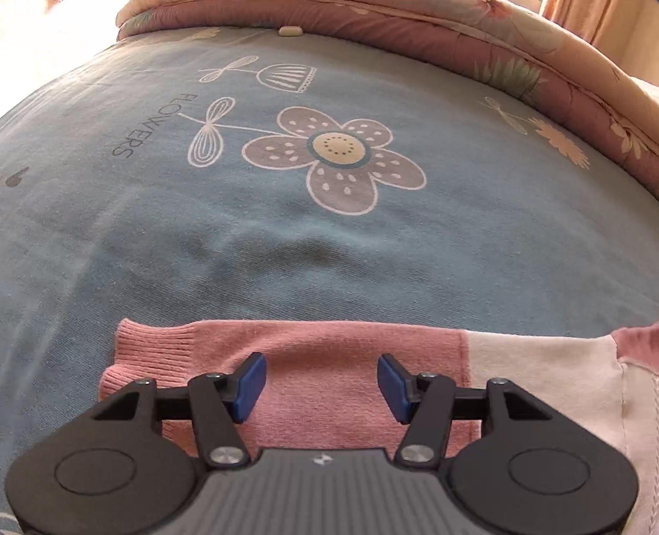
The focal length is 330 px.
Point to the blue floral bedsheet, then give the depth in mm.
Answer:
(282, 233), 228 mm

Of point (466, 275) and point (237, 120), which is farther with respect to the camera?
point (237, 120)

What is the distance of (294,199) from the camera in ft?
0.827

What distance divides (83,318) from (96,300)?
0.053ft

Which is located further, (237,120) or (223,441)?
(237,120)

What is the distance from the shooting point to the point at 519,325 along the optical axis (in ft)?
0.699

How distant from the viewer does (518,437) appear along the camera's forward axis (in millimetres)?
53

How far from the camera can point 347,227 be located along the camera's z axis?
244 millimetres

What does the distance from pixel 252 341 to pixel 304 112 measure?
0.887 ft

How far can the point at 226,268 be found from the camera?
0.677 ft

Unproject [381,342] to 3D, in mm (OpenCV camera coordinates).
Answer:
(30, 44, 184)

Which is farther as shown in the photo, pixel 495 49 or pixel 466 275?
pixel 495 49

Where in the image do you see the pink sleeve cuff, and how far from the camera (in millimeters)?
(151, 351), 165 millimeters

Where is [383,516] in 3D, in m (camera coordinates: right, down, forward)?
(0.009, 0.040, 0.041)

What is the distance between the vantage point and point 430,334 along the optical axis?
191mm

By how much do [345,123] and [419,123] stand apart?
9.9 centimetres

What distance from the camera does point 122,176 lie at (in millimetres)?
246

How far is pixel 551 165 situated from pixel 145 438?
1.751 ft

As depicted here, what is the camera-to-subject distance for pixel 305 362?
17.4 centimetres
